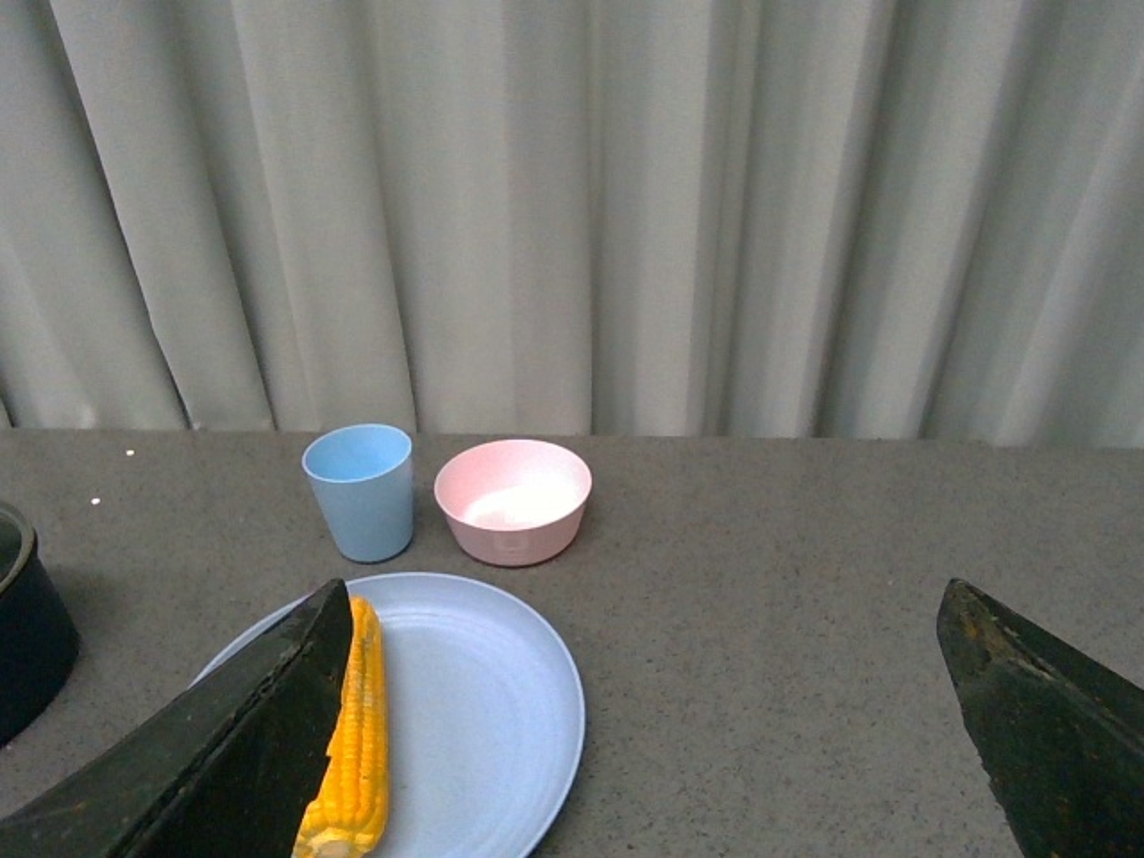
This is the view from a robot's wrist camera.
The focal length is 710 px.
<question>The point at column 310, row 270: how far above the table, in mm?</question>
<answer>Roughly 170 mm</answer>
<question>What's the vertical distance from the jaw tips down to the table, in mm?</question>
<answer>Roughly 278 mm</answer>
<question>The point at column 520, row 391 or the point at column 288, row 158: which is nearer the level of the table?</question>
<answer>The point at column 520, row 391</answer>
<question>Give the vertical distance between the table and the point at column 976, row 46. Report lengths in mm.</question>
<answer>Roughly 332 mm</answer>
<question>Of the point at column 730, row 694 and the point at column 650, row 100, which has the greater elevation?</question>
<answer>The point at column 650, row 100</answer>
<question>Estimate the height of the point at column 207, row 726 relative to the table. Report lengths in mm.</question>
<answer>Roughly 288 mm</answer>
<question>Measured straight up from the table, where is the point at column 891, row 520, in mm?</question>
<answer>Roughly 0 mm</answer>
